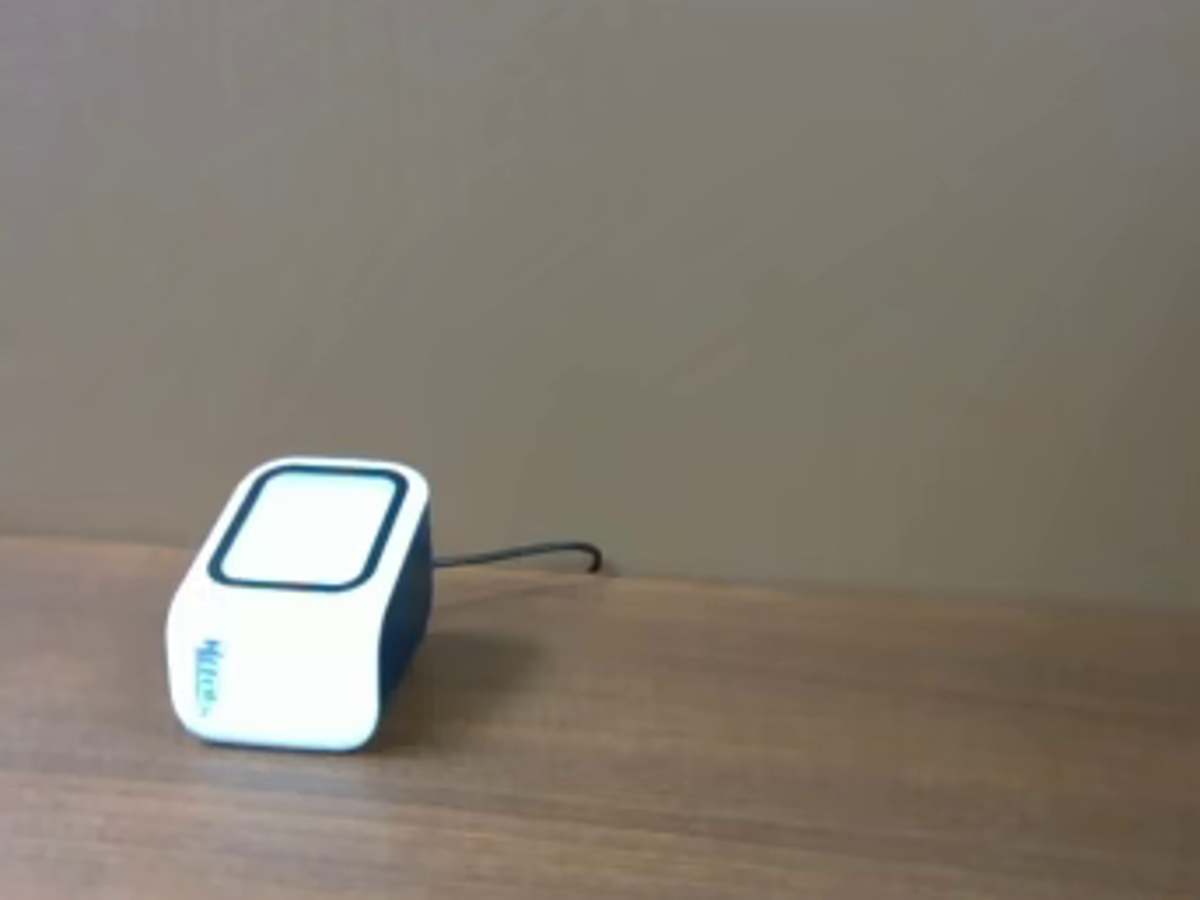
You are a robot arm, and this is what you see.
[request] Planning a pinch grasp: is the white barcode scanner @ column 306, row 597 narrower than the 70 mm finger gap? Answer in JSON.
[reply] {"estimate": false}
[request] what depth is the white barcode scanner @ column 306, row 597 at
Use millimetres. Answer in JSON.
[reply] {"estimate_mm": 454}
